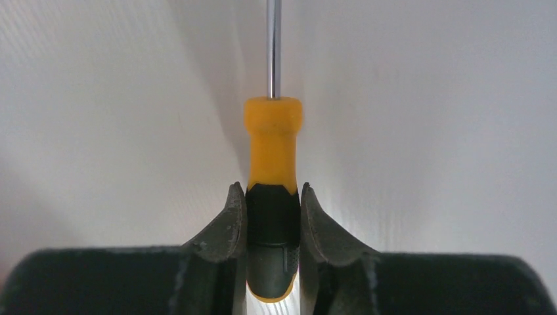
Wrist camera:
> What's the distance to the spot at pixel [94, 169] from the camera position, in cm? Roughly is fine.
16 cm
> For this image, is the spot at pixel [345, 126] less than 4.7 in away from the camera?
No
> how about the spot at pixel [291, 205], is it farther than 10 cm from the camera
Yes
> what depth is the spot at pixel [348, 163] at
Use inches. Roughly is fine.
7 in
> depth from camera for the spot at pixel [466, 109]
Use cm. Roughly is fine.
16 cm
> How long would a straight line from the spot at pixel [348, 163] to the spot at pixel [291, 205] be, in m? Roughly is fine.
0.06 m
